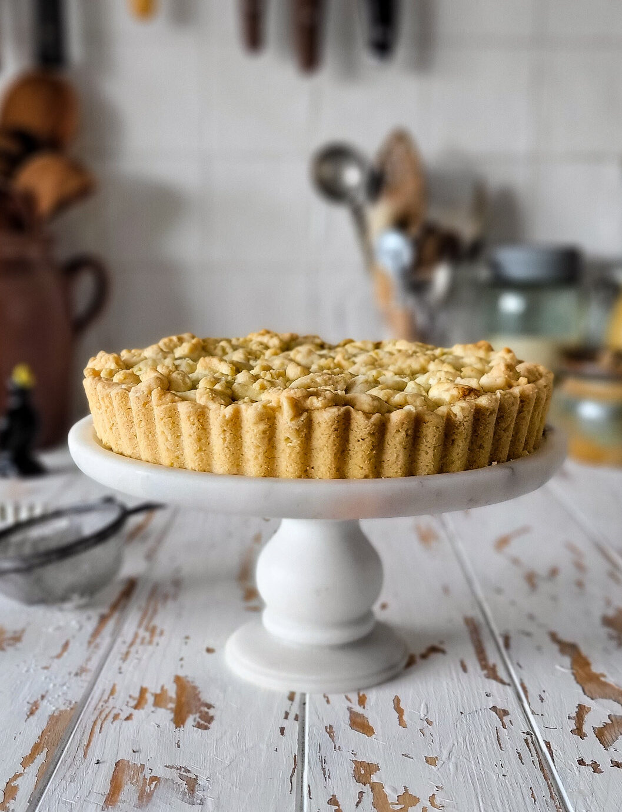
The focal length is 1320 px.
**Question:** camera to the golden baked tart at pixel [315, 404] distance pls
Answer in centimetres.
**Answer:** 67.3 centimetres

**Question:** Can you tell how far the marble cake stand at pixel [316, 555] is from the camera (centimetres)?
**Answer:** 75.1 centimetres

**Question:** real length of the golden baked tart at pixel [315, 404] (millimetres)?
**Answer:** 240 millimetres

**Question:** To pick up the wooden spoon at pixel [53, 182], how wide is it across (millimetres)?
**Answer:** 81 millimetres

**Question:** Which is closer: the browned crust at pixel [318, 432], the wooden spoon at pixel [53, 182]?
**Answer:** The browned crust

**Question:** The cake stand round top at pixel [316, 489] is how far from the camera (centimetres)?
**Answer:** 66.2 centimetres

